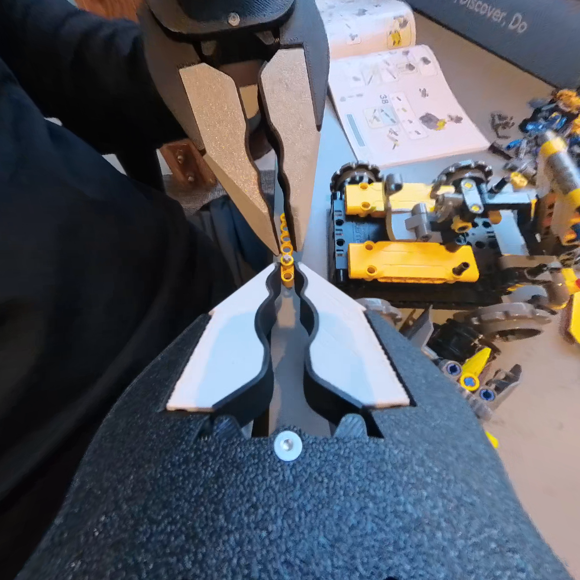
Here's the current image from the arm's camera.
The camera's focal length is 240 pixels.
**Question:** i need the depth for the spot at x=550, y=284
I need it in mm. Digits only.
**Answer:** 146

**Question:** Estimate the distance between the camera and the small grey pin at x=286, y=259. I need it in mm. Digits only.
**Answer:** 136

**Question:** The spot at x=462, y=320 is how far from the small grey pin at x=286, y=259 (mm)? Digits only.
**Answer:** 129

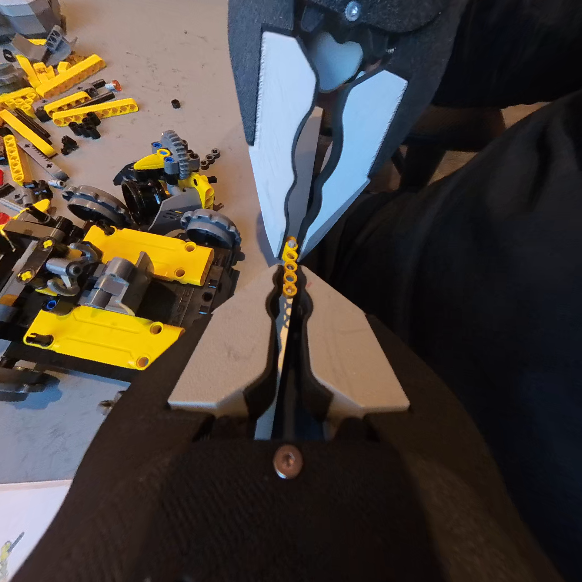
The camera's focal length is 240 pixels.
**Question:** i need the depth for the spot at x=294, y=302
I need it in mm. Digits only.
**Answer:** 176

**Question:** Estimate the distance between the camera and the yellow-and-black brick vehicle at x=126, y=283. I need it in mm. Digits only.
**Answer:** 99

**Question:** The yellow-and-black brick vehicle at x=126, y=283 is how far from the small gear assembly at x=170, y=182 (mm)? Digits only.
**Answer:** 98

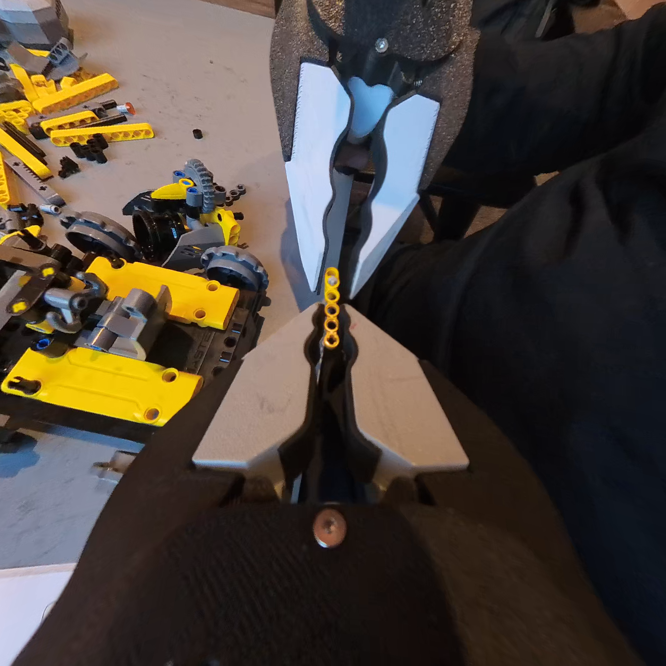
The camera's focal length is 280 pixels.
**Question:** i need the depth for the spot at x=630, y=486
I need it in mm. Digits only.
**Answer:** 105

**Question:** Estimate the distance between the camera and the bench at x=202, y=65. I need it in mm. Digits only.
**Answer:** 294

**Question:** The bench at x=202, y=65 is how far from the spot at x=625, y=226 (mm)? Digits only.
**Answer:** 395

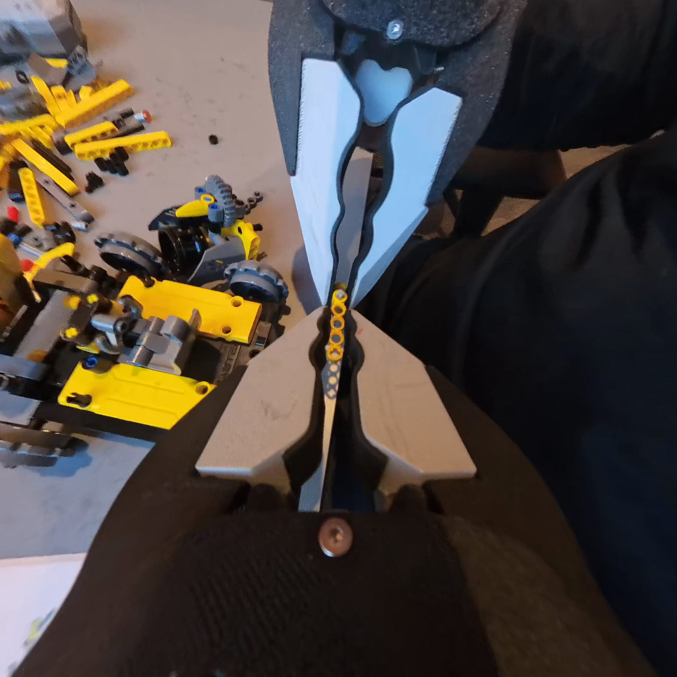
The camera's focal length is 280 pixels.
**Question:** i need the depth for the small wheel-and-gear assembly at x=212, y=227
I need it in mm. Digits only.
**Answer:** 176

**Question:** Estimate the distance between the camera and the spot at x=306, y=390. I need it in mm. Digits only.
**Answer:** 86

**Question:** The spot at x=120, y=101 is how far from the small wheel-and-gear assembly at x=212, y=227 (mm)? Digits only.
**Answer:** 211

